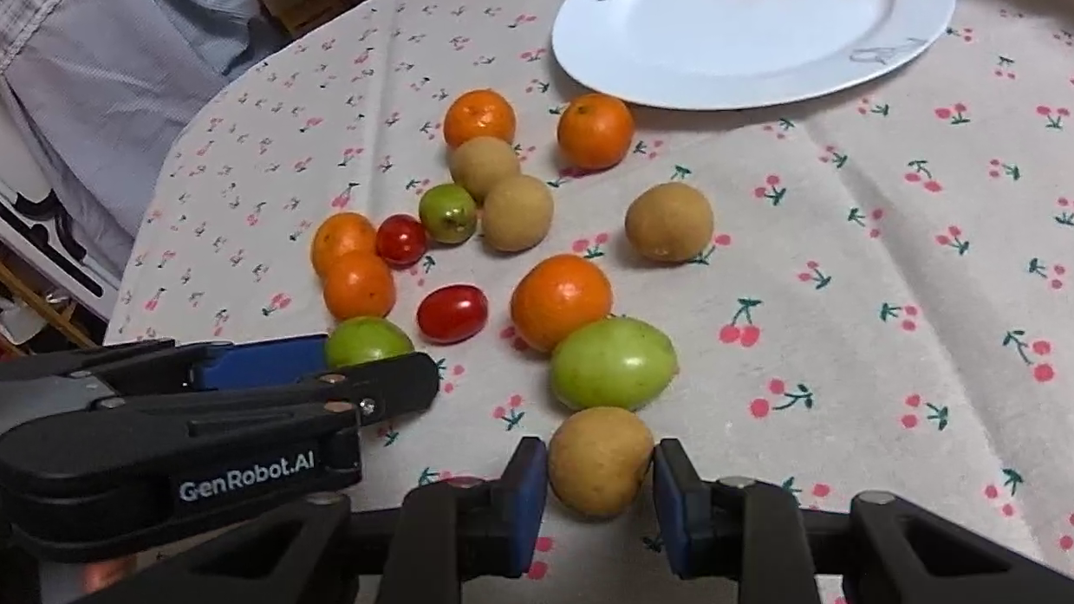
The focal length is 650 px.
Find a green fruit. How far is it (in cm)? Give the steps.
Pixel: (616, 362)
Endpoints: (550, 363), (677, 363)
Size in pixels = 677 − 550 = 127 px
Real size ≈ 3.6 cm
Depth = focal length × real size ÷ size in pixels = 650 × 3.6 ÷ 127 = 18.4 cm
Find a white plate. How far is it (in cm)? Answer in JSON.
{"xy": [655, 26], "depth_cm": 30.4}
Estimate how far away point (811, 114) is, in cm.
23.6
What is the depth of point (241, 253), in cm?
32.1
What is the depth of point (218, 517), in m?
0.11
